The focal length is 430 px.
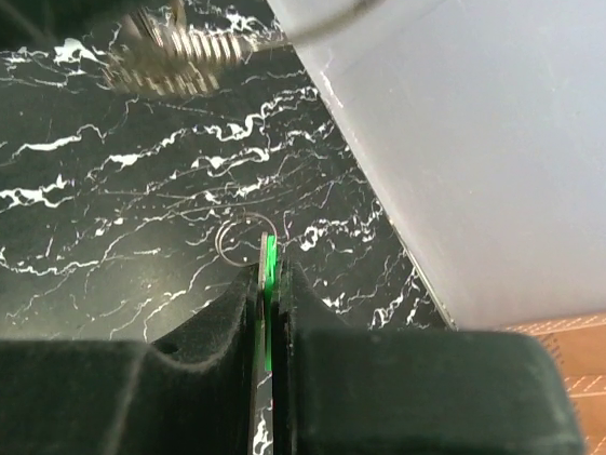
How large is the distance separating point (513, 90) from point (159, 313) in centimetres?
51.4

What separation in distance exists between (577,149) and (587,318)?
0.23 m

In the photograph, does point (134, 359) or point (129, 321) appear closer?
point (134, 359)

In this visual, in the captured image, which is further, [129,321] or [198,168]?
[198,168]

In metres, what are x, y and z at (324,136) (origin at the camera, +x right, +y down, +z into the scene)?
(0.033, -0.140, 0.655)

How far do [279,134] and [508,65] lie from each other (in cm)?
31.3

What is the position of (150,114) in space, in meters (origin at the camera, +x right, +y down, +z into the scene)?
(-0.170, -0.127, 0.466)

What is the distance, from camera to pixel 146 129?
45.7cm

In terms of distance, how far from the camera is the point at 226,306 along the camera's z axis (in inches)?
4.03

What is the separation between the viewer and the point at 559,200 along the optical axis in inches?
22.81

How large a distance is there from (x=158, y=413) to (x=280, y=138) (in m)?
0.57

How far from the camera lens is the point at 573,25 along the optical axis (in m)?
0.50

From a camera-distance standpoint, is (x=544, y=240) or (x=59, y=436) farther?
(x=544, y=240)

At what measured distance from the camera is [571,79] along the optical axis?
1.700 ft

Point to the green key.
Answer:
[267, 318]

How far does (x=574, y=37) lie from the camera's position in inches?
19.69

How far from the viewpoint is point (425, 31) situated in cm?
58.7

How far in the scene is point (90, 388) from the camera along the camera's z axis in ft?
0.12
